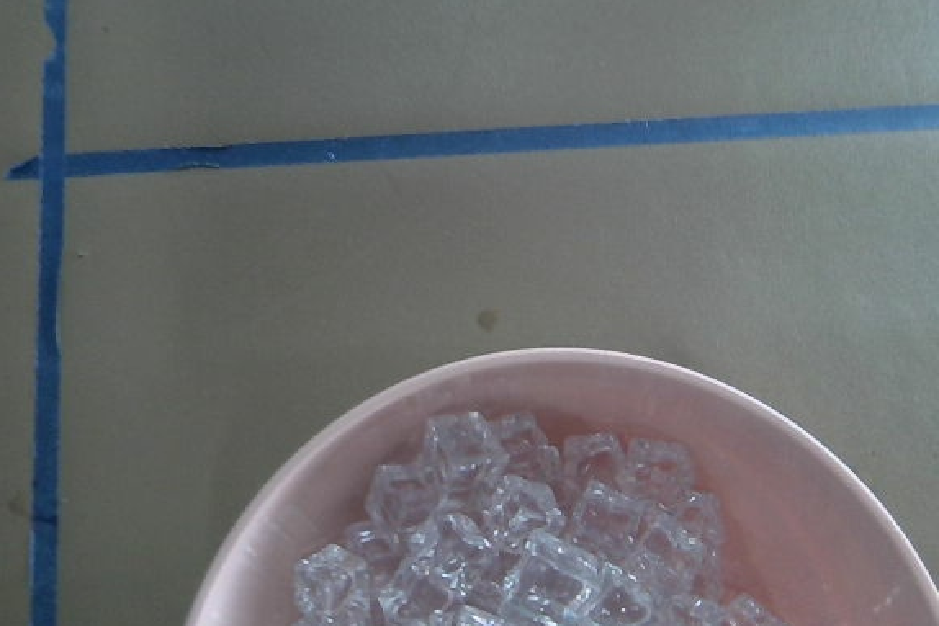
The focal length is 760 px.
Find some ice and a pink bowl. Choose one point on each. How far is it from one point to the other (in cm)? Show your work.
Ice: pixel (334, 587), depth ≈ 24.7 cm
Pink bowl: pixel (817, 549), depth ≈ 21.7 cm
Difference in the image plane ≈ 14.4 cm
Depth difference = 24.7 − 21.7 = 3.0 cm
Straight-line distance = √(difference in the image plane² + depth difference²) = √(14.4² + 3.0²) = 14.7 cm
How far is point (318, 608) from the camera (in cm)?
24.5
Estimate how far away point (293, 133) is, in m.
0.31
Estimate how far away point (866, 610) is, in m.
0.21
